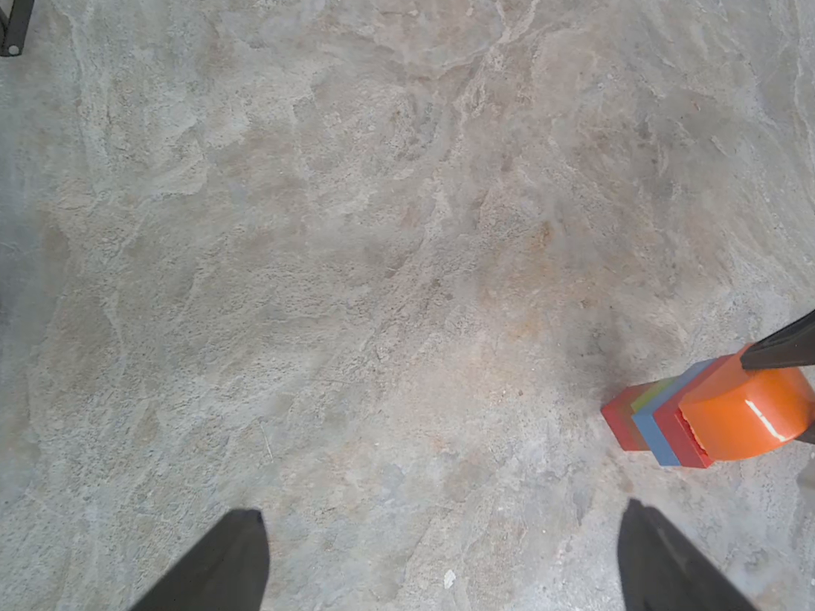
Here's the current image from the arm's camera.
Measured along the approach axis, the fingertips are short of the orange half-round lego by 124 mm.
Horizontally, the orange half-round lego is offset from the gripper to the right.
